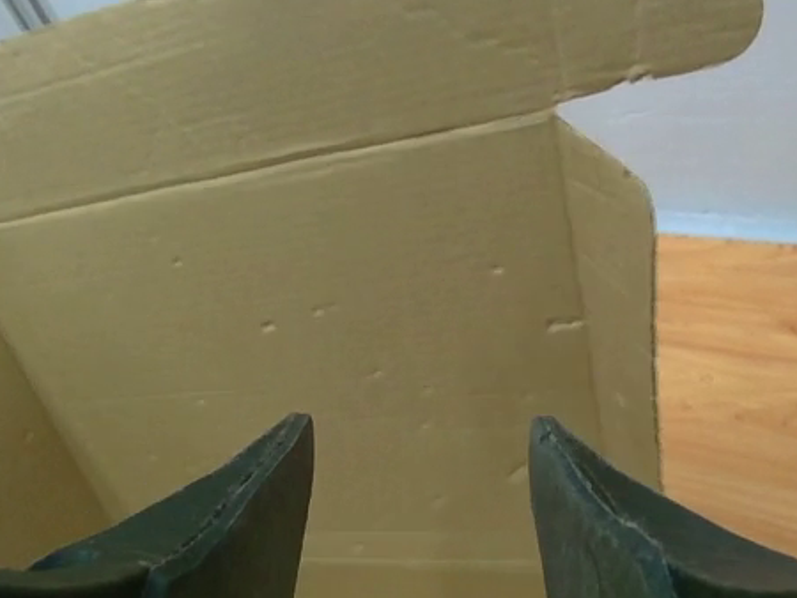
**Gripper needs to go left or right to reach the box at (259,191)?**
left

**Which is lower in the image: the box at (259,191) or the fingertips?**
the fingertips

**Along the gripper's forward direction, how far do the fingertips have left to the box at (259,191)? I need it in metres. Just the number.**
0.104

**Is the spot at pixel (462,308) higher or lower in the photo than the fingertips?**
higher

